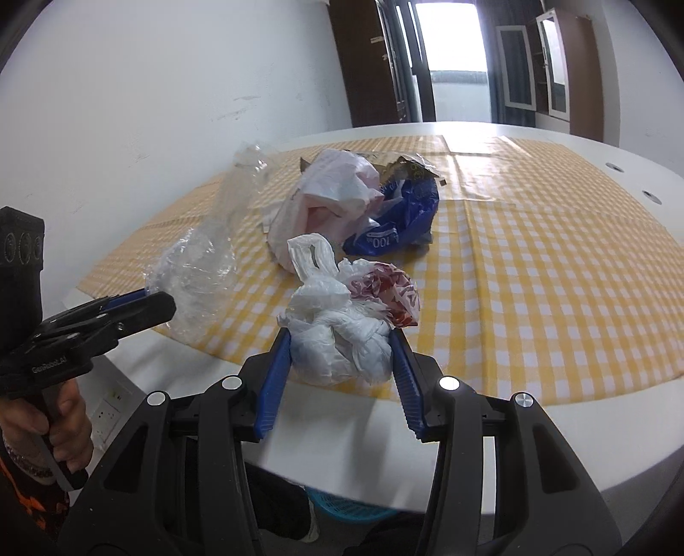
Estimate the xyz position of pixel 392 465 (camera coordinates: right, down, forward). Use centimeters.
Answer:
(2.4, 9.1, 9.8)

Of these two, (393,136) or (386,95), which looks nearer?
(393,136)

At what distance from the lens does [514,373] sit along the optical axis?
11.8 centimetres

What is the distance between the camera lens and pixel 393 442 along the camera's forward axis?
10.8 centimetres

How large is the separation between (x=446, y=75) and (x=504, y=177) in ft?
10.86

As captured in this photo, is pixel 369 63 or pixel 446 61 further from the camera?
pixel 446 61

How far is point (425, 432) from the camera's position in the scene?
0.06 m

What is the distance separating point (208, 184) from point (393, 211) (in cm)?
69.5

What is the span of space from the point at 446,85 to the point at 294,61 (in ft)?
7.63

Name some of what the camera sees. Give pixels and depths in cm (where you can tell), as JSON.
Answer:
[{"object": "blue basket", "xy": [351, 509]}, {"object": "pink plastic bag", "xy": [334, 200]}, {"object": "knotted white plastic bag", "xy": [342, 342], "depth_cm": 10.2}, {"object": "white table", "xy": [364, 440], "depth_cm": 11.2}, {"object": "blue bag", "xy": [402, 223], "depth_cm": 22.1}]

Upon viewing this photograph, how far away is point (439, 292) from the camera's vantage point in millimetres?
182

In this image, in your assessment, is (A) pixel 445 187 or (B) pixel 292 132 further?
(B) pixel 292 132

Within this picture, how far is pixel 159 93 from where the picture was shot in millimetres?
564

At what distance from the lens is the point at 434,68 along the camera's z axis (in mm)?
2421

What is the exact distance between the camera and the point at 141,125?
1.786 ft

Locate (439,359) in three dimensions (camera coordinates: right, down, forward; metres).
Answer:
(0.057, 0.051, 0.140)

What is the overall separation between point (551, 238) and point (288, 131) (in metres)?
1.42

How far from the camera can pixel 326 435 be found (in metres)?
0.12
